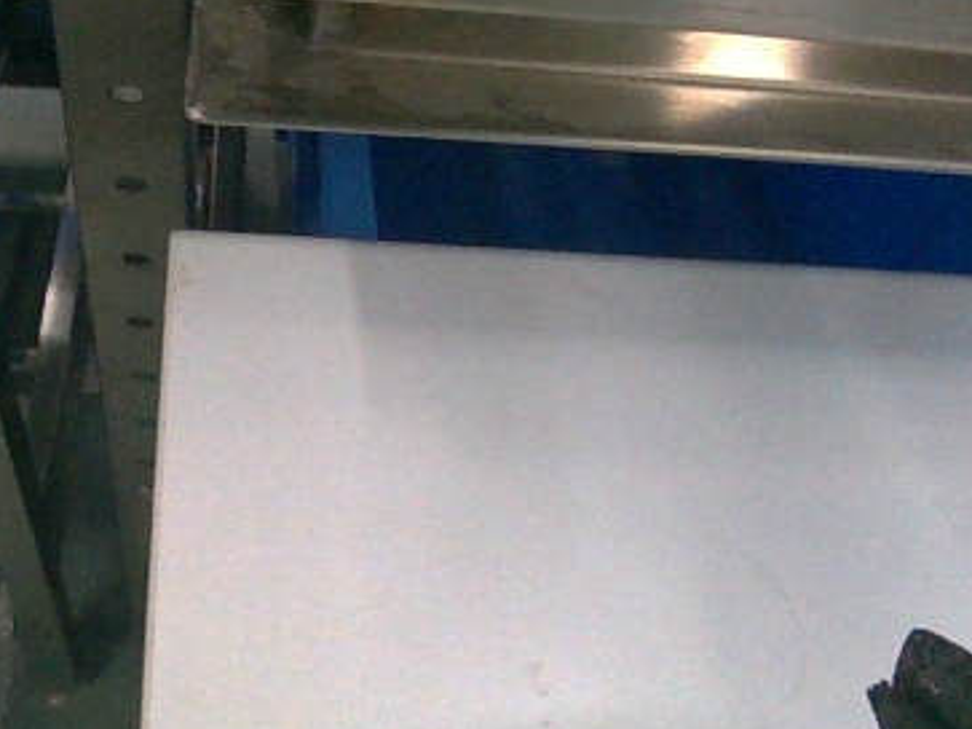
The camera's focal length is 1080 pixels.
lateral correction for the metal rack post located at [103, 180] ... left
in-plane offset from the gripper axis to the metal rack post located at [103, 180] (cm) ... left by 10.5, down by 6.5
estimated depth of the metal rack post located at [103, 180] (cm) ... 45.2
